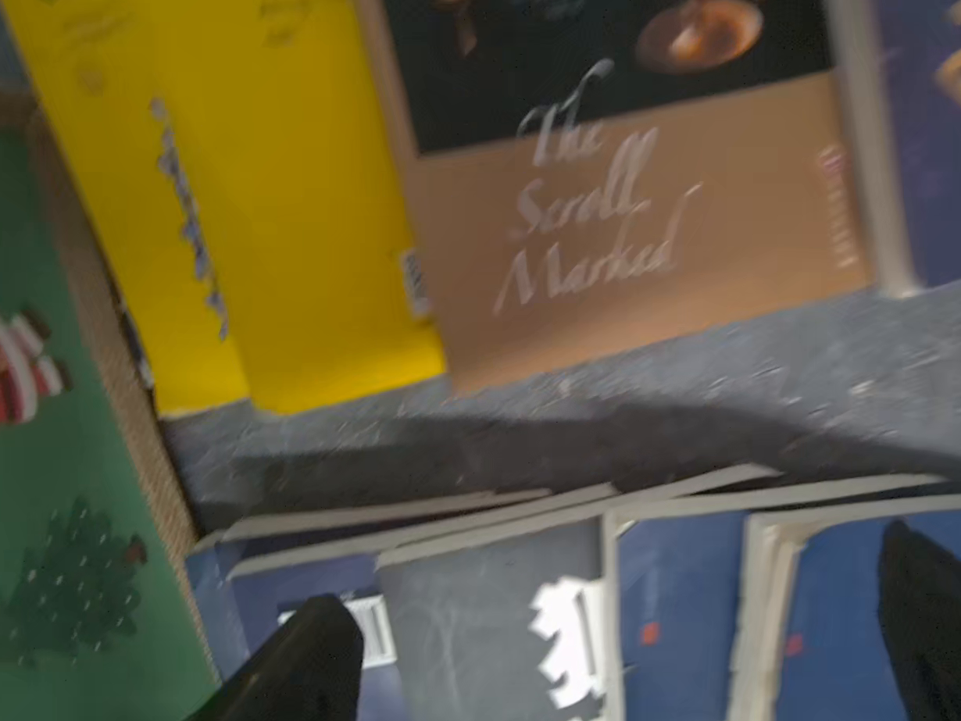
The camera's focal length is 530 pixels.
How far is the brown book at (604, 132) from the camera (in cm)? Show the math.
True size ≈ 14.7 cm
Edge pixels: (403, 183), (833, 76)
Size in pixels = √((833 - 403)² + (183 - 76)²) = 443 px
Depth = focal length × true size / size in pixels = 530 × 14.7 / 443 = 17.6 cm
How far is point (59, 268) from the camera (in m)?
0.173
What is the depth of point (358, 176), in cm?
15.9
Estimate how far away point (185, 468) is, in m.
0.194
